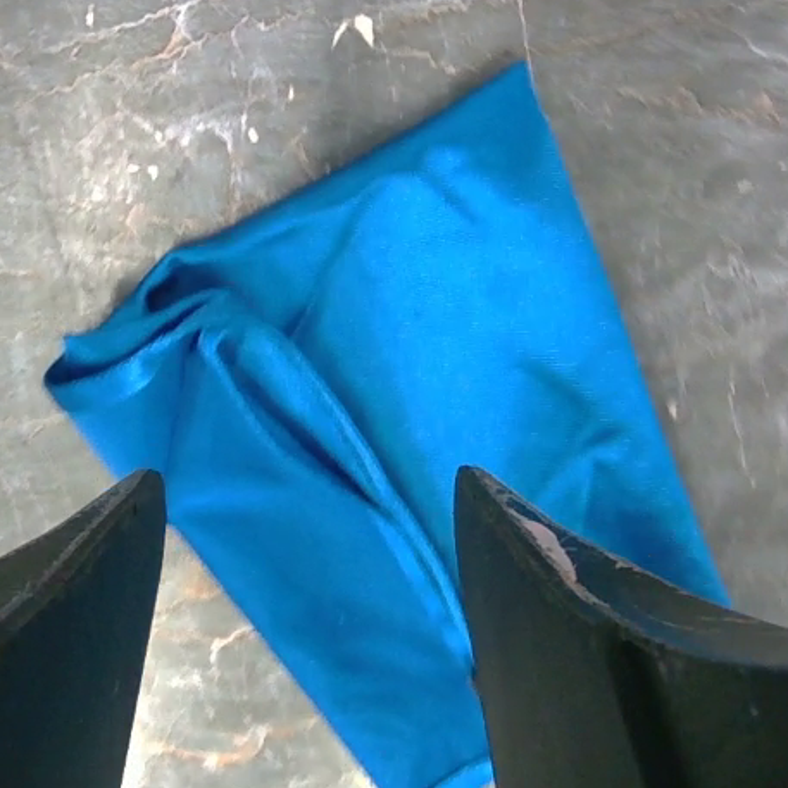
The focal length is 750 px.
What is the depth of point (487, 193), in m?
0.21
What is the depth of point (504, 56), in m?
0.21
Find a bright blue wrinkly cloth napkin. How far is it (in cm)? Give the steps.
Location: (376, 340)
Edges: (228, 593), (614, 300)
Span in the image = sqrt((614 - 228)^2 + (593 - 300)^2) = 485 px
Physical span: about 16.2 cm
Depth = focal length * physical span / span in the image = 750 * 16.2 / 485 = 25.1 cm
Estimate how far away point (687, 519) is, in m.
0.26
